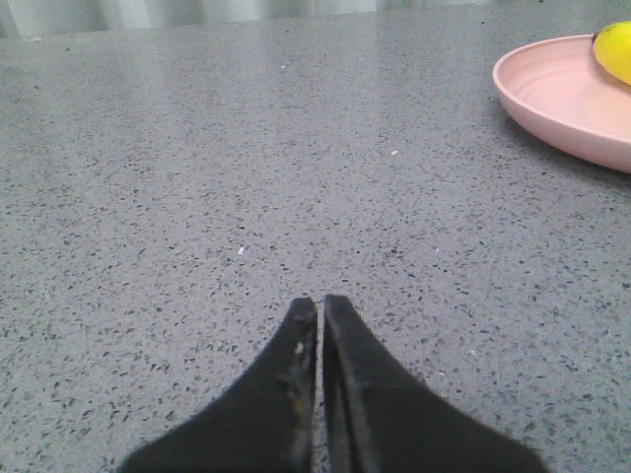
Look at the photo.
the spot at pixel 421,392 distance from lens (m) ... 0.076
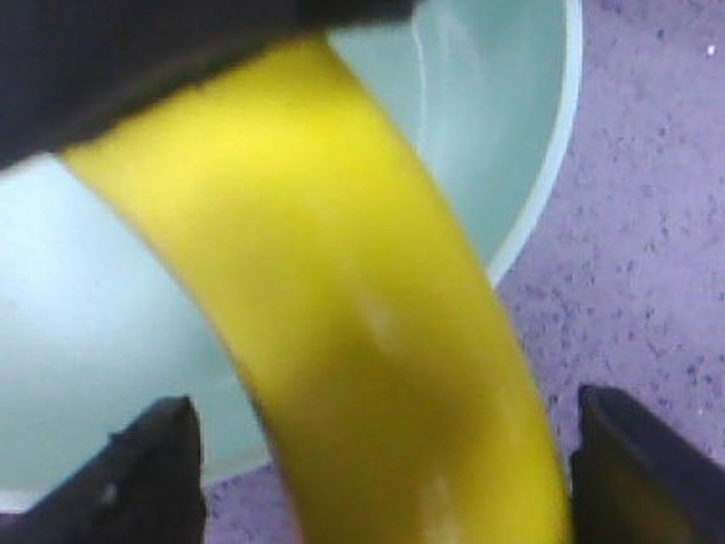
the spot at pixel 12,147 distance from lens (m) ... 0.105
